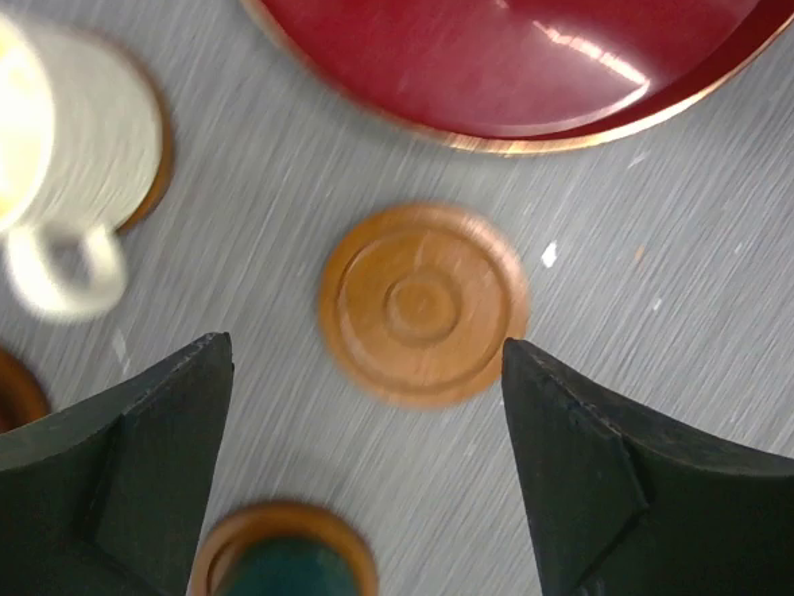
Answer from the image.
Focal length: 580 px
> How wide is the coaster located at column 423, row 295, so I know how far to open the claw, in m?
about 0.108 metres
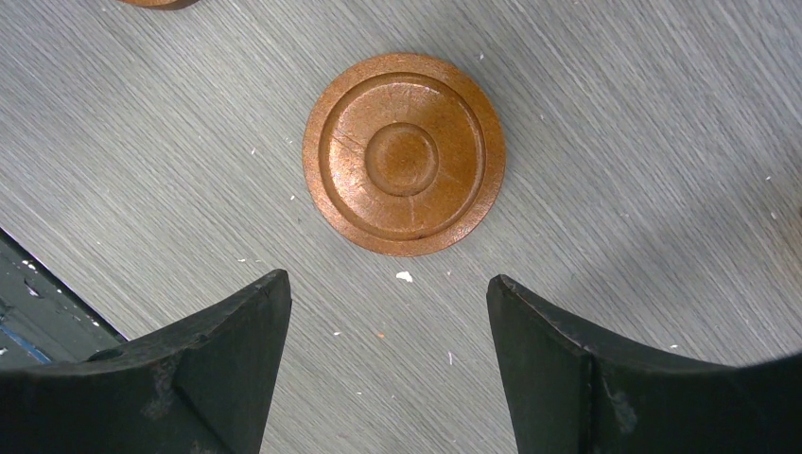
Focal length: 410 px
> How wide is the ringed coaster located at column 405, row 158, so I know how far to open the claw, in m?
about 0.108 metres
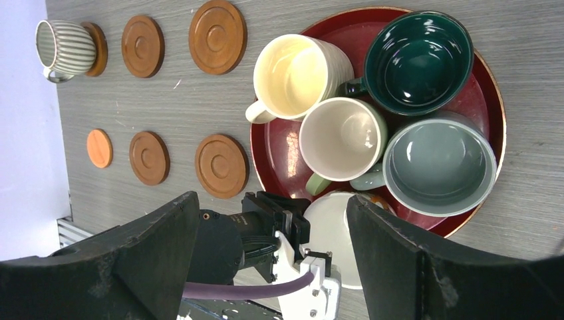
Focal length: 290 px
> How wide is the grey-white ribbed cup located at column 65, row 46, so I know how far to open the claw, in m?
about 0.109 metres
